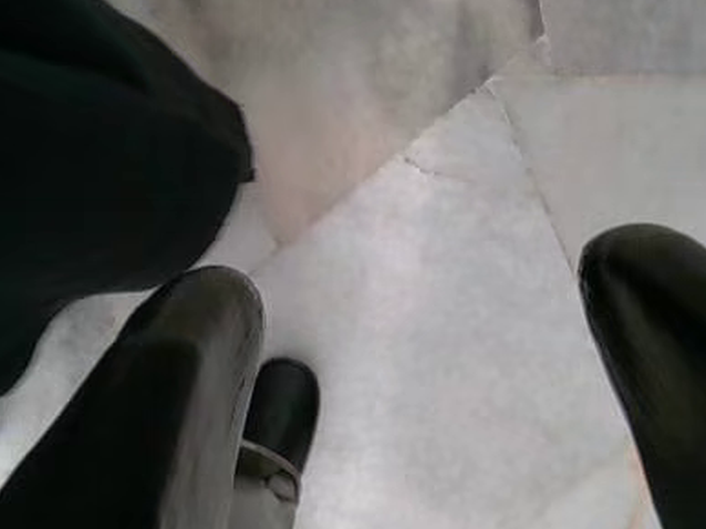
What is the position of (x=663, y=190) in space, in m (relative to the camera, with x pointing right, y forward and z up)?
(0.264, 0.643, 0.063)

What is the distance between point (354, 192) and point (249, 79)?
0.433 ft

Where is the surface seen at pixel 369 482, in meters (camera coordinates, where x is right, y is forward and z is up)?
(0.014, 0.636, -0.186)

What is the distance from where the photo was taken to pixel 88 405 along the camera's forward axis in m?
0.066

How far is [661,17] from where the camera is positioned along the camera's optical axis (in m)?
0.631

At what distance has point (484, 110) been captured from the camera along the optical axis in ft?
2.071

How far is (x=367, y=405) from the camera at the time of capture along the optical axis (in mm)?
646

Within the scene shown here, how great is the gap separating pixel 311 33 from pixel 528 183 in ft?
0.735

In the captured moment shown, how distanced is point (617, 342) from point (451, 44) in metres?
0.569

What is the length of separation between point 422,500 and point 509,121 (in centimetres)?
33.2

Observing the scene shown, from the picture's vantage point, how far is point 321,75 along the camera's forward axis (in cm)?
62.7

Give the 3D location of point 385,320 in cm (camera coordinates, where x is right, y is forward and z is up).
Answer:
(2.8, 64.6, -4.8)

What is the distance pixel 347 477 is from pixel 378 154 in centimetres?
27.8

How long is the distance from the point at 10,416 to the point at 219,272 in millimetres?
625

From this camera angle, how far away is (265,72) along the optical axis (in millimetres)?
626

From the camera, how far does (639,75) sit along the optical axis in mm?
634

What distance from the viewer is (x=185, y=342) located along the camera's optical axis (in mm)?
75

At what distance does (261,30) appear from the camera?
0.623 metres
